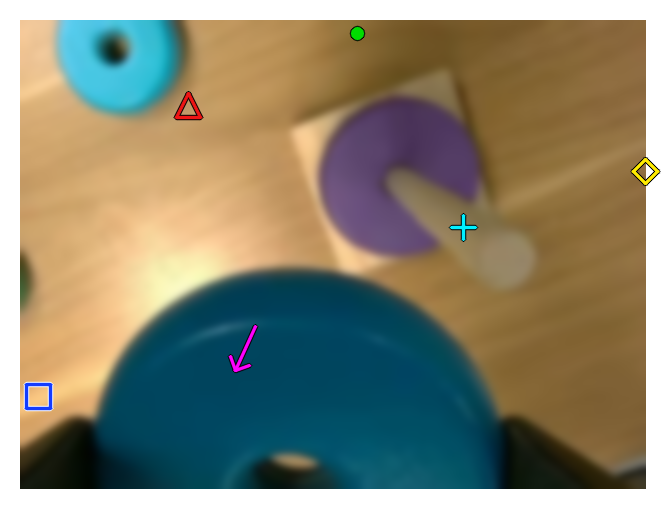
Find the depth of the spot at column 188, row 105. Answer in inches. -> 11.4 inches
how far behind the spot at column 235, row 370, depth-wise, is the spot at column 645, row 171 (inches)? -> 9.1 inches
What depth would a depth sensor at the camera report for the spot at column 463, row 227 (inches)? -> 5.5 inches
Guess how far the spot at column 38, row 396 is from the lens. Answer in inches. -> 12.8 inches
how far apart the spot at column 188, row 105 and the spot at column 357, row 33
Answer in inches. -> 3.8 inches
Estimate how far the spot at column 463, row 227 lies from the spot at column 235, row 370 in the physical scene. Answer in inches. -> 3.2 inches
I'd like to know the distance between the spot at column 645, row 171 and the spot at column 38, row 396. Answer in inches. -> 14.9 inches
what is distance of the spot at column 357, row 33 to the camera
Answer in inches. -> 11.2 inches
